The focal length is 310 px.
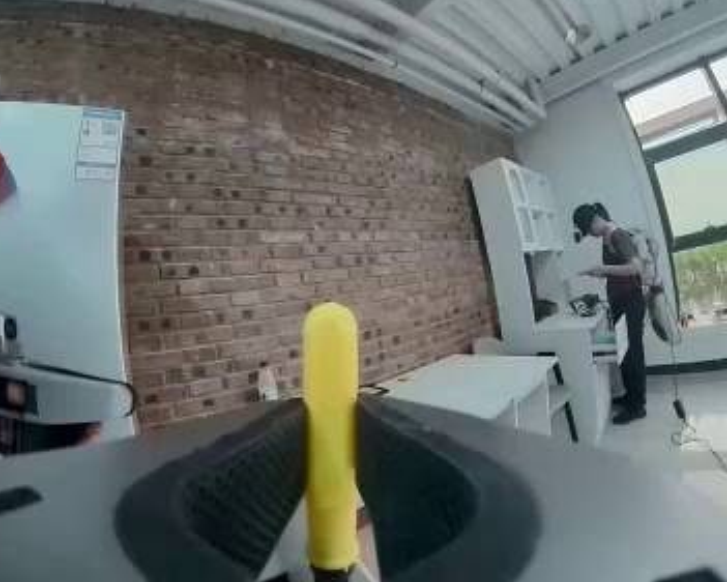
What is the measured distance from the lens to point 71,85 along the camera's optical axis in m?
0.740

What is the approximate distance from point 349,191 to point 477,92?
1601mm

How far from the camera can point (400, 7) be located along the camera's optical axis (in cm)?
155.0

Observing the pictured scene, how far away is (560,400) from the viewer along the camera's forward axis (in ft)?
5.215

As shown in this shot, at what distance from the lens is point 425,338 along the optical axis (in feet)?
5.825

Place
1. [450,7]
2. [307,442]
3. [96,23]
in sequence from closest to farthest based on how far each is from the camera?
[307,442] < [96,23] < [450,7]

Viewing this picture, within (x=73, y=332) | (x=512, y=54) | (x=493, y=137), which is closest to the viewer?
(x=73, y=332)

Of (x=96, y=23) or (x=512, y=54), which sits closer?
(x=96, y=23)

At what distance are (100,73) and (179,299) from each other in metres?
0.989

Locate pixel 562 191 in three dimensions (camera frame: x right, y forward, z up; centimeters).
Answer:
(204.5, 283.0, 95.9)

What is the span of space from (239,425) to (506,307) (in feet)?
7.537

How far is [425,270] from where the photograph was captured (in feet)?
6.054

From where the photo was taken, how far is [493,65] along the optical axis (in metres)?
2.387

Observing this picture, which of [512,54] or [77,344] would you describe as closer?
[77,344]

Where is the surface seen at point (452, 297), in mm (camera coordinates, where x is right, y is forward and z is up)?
(568, 1979, -45)

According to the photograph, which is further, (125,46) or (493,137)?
(493,137)

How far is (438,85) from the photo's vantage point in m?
2.014

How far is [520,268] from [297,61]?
1914 mm

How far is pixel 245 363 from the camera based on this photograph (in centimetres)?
113.7

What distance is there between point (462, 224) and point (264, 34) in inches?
69.79

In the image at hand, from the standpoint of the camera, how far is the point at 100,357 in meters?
0.373

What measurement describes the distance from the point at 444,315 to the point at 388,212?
717mm

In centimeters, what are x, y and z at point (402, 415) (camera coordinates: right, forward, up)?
(1.3, 10.3, -4.2)
